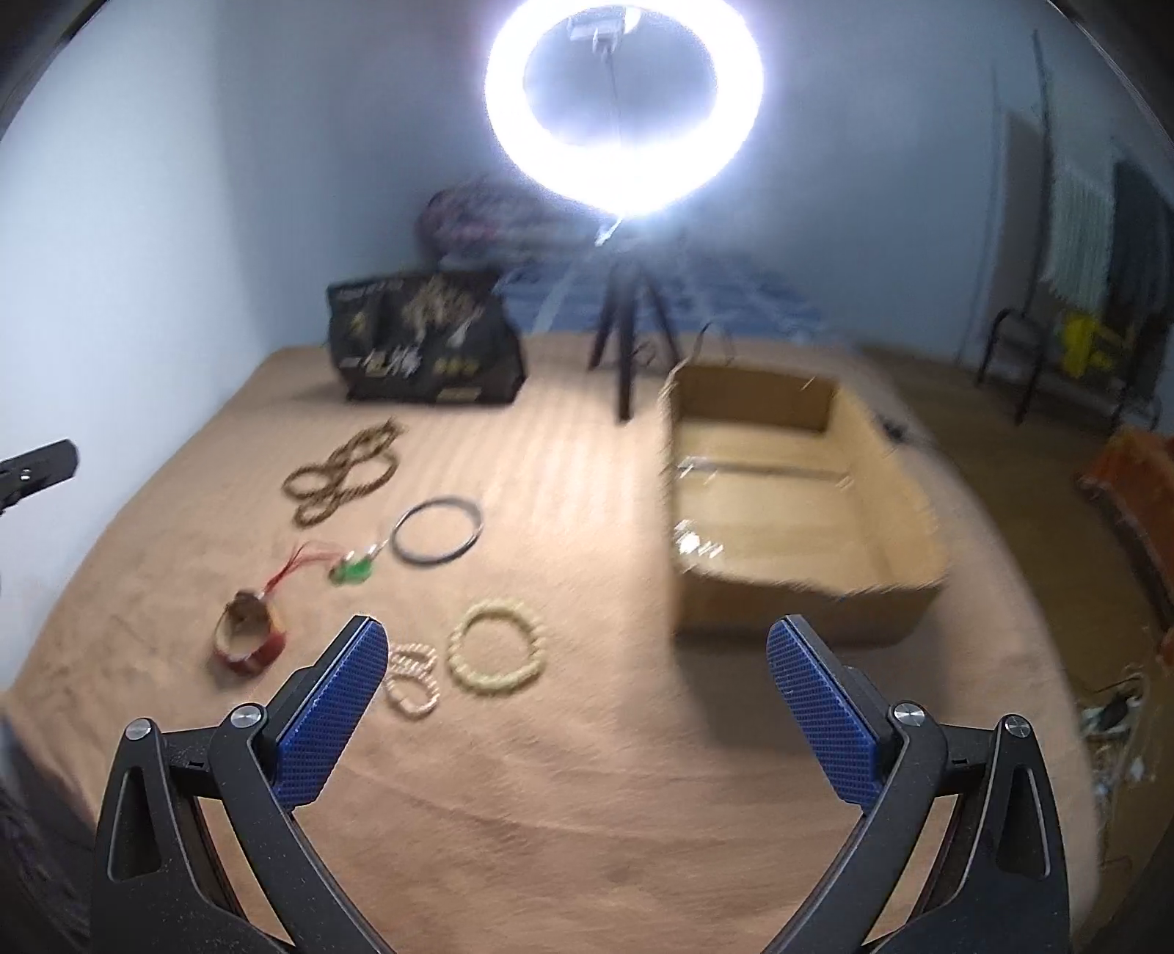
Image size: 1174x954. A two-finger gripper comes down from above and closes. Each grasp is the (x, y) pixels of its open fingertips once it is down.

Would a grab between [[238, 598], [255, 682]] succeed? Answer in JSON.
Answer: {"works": true}

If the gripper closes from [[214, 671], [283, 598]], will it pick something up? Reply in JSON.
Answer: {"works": true}

